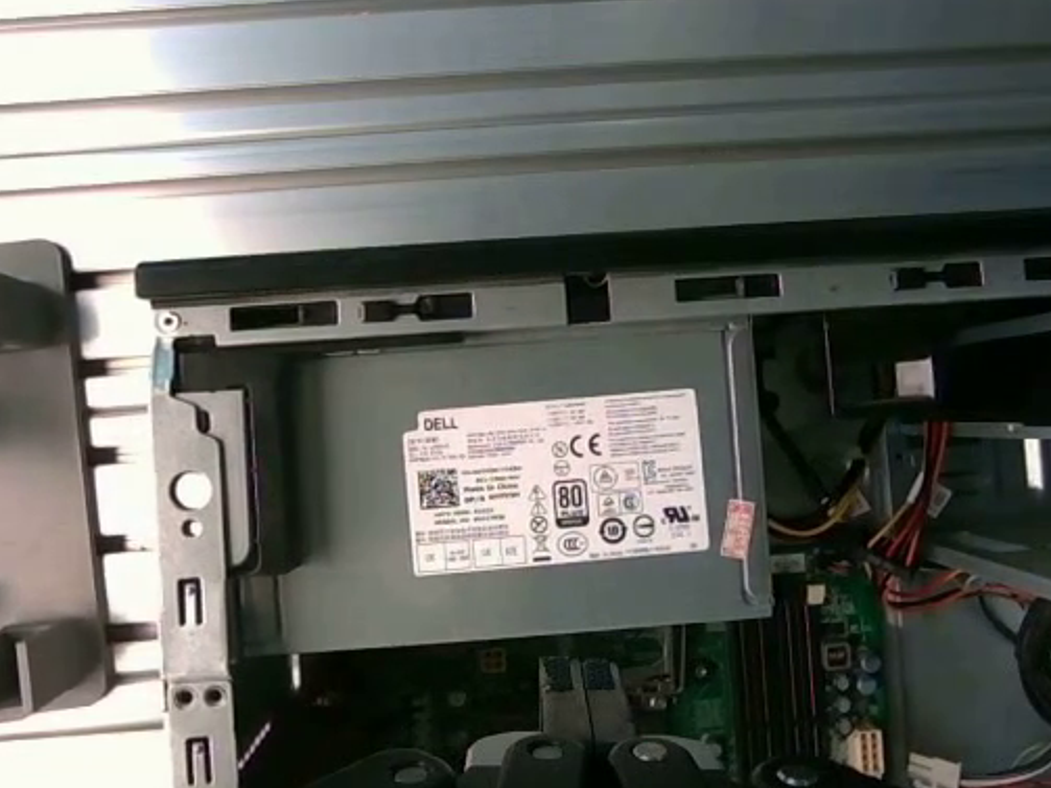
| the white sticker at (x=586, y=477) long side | 77 millimetres |
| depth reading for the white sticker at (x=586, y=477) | 216 millimetres |
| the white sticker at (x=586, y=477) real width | 42 millimetres |
